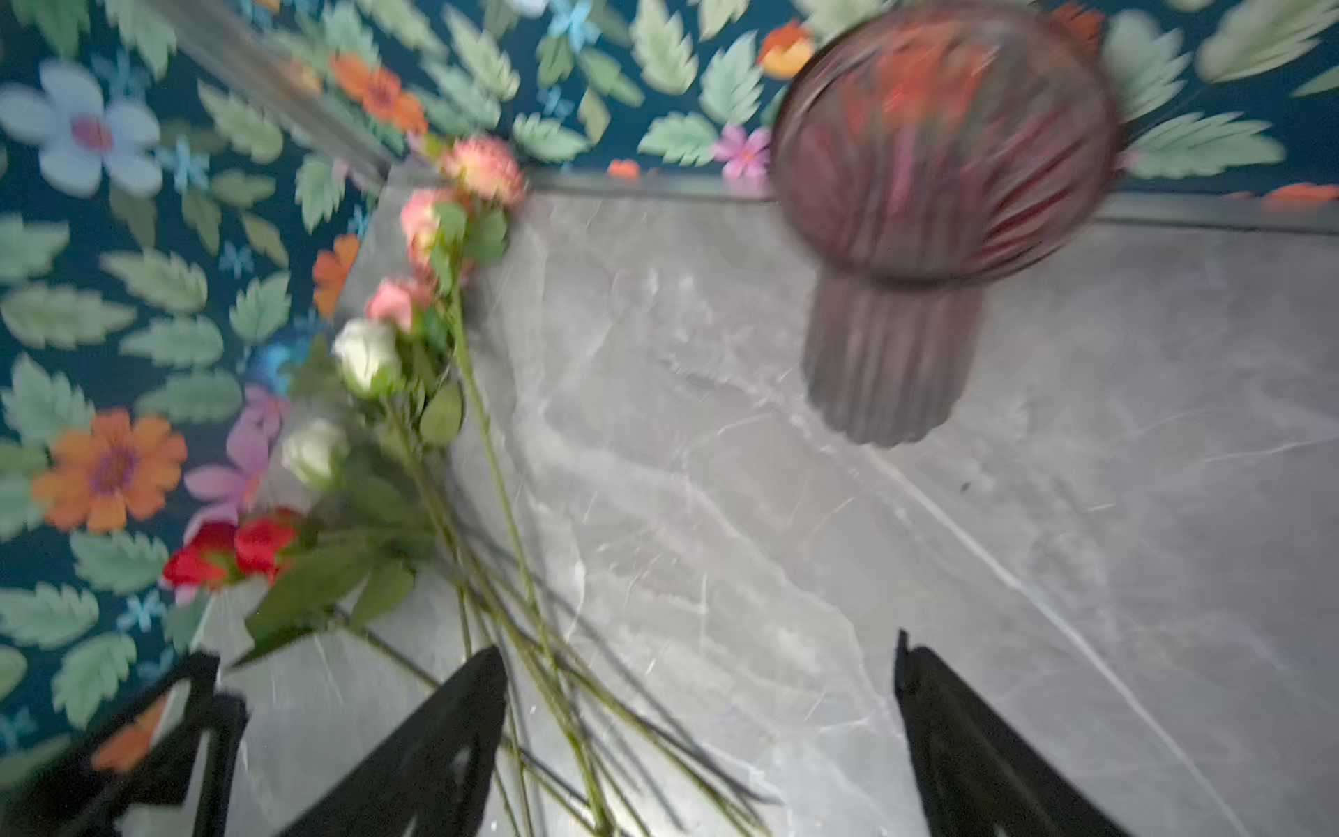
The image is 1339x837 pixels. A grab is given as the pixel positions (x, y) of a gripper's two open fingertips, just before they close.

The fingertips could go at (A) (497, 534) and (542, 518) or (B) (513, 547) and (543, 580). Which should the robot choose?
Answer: A

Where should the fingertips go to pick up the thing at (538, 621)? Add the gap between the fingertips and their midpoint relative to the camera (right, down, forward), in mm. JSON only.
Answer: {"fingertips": [[508, 580], [543, 551]], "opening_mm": 36, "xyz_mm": [-130, 116, 369]}

